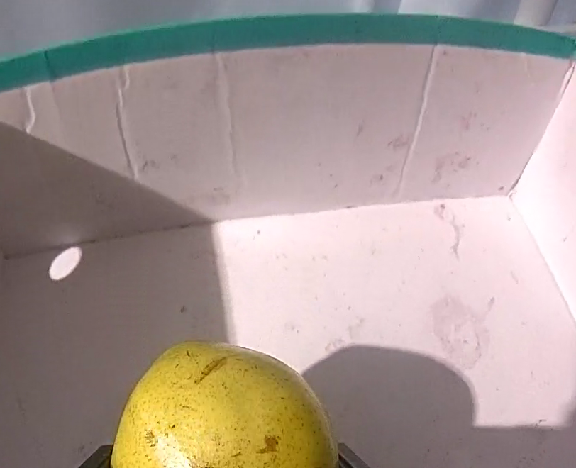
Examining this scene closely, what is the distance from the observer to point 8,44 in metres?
0.290

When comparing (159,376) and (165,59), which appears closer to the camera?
(159,376)

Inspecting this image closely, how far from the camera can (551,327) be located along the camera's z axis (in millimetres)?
235

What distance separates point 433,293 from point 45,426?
0.180 m

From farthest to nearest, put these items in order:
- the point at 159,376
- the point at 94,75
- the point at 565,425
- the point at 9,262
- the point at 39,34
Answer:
the point at 39,34
the point at 9,262
the point at 565,425
the point at 94,75
the point at 159,376

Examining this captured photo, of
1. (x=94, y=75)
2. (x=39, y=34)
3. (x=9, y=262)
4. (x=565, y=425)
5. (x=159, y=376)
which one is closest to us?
(x=159, y=376)

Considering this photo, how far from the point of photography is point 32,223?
8.92 inches

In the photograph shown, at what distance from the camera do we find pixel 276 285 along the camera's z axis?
23.7 centimetres

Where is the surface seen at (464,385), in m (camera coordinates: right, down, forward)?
(0.077, 0.061, 0.212)

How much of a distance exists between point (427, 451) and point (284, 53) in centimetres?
16.2

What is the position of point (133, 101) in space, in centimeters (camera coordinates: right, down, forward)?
(-5.7, -5.2, 19.4)

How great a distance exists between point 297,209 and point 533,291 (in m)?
0.126

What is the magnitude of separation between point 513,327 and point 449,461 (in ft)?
0.248

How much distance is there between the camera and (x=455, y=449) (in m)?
0.193

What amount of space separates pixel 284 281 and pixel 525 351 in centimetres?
11.7

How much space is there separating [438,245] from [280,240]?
7.9 centimetres

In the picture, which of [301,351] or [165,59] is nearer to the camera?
[165,59]

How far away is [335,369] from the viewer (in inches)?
8.35

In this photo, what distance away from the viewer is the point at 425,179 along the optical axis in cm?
26.5

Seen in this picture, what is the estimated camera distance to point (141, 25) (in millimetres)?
331

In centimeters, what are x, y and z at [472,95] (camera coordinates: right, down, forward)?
(8.4, -6.5, 22.8)

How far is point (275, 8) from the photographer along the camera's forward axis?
14.35 inches
